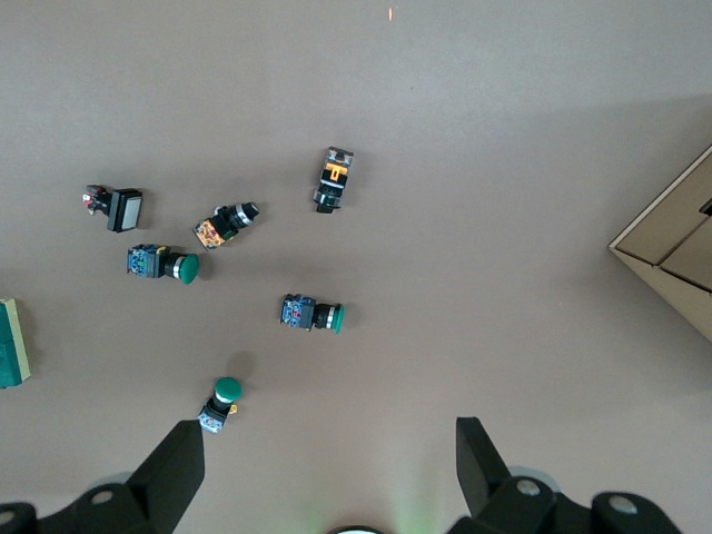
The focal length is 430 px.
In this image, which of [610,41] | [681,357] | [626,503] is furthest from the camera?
[681,357]

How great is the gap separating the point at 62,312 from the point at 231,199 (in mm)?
290

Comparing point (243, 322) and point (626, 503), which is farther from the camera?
point (243, 322)

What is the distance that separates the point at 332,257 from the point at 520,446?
0.409 metres

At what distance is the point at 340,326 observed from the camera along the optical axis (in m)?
0.587

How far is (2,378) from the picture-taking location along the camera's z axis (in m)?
0.576

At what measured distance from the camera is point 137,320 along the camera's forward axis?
586 millimetres

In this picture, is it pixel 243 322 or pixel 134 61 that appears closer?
pixel 134 61

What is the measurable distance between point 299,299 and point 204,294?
0.429 ft

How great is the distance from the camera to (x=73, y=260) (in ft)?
1.834

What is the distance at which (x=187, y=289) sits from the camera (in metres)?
0.571

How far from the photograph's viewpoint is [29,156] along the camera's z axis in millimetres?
518

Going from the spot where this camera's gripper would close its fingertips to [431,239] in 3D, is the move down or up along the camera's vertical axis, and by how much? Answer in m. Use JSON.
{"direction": "up", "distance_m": 0.097}

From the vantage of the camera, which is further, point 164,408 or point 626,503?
point 164,408

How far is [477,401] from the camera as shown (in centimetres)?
62.4

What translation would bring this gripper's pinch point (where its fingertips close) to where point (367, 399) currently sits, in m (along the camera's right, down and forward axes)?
(0.024, 0.130, 0.460)

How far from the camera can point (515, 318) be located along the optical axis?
583 mm

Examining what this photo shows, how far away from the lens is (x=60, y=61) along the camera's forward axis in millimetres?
486

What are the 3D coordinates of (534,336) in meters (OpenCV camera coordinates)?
(0.242, 0.093, 0.591)

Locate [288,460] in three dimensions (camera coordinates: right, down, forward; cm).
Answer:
(-10.7, 29.3, 65.8)

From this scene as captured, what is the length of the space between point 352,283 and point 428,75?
0.878 feet

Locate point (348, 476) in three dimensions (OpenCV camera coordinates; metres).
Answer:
(-0.015, 0.324, 0.667)

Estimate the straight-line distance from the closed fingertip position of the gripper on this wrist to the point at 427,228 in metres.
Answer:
0.408

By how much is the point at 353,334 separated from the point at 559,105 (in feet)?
1.251

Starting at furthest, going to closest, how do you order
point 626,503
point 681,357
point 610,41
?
1. point 681,357
2. point 610,41
3. point 626,503

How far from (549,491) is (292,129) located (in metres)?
0.476

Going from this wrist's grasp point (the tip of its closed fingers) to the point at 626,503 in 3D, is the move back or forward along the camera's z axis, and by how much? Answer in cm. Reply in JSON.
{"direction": "back", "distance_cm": 7.0}
